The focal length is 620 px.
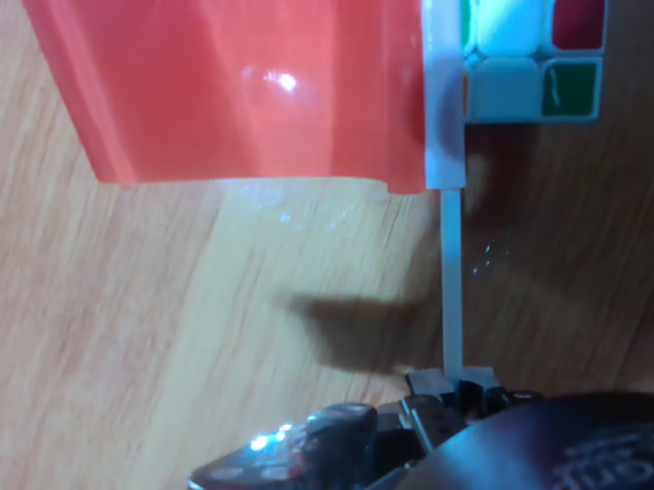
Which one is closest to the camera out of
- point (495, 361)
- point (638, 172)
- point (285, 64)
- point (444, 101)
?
point (444, 101)

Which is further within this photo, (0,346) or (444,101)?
(0,346)

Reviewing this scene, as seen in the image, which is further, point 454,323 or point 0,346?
point 0,346

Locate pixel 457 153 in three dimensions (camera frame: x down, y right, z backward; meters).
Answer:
(-0.026, 0.037, -0.174)

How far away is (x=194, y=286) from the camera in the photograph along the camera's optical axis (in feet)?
0.834

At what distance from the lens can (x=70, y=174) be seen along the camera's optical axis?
244mm

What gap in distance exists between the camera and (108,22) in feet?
0.688

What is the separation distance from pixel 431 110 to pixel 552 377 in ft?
0.468

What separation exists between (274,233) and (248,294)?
2.8 cm

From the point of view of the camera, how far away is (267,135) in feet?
0.723

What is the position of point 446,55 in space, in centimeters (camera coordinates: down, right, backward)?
(-5.4, 3.4, -17.4)

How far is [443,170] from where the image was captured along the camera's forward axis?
0.175 metres

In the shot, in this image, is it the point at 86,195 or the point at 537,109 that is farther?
the point at 86,195

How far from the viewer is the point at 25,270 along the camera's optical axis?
0.834 feet

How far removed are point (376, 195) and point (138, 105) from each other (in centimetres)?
9.3

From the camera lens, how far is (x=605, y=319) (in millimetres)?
253

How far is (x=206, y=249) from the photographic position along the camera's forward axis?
250mm

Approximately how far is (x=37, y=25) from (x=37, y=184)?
59 mm

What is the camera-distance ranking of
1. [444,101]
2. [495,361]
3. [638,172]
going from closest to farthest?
[444,101] → [638,172] → [495,361]

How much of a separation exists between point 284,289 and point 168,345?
0.055 meters

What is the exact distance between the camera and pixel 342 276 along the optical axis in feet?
0.825

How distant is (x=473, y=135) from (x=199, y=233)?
11.4cm

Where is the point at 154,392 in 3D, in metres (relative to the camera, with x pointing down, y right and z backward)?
(0.063, -0.074, -0.266)
